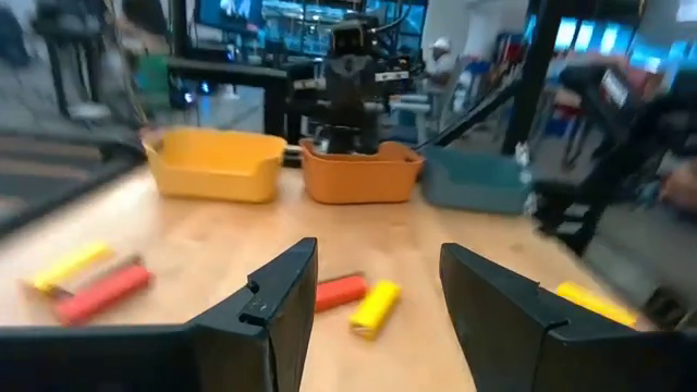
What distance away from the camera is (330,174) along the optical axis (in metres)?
0.563

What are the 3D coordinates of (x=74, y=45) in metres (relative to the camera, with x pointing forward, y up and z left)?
(3.461, 1.533, 2.748)

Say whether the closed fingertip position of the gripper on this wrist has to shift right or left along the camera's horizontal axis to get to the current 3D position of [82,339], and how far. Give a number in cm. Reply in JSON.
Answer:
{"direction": "left", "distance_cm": 3.7}

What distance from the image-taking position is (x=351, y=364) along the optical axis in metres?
0.292

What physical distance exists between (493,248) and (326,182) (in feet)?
0.899

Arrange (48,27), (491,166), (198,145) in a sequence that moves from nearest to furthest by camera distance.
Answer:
(198,145), (491,166), (48,27)

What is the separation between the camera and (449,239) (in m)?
0.524

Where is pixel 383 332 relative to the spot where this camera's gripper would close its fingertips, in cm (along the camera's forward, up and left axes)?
(22.0, -10.6, -2.0)

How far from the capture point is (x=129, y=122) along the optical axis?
12.350 ft

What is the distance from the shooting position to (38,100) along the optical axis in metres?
3.590

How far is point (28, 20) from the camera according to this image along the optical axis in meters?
3.287

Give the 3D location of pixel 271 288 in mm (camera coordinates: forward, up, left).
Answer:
(74, -19, 17)

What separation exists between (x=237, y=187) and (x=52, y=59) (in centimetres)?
431.1

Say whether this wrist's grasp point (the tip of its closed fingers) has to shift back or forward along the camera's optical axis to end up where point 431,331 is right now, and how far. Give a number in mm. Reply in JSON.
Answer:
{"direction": "forward", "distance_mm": 229}

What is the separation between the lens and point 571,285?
414 millimetres

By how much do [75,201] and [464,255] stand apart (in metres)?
0.574

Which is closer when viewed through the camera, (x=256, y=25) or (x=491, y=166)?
(x=491, y=166)

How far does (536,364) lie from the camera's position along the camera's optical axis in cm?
6.0

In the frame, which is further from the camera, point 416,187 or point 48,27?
point 48,27

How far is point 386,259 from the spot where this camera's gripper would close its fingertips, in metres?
0.348

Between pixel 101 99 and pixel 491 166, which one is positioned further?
pixel 101 99

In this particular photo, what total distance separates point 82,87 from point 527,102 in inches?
179.45

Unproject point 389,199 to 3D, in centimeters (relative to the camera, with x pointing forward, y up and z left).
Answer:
(61.9, 0.0, -6.6)

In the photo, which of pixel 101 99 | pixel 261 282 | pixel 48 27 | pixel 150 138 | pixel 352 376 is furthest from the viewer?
pixel 101 99

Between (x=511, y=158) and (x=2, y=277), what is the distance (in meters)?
0.775

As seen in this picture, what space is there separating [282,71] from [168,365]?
1336 mm

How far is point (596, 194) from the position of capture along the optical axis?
765mm
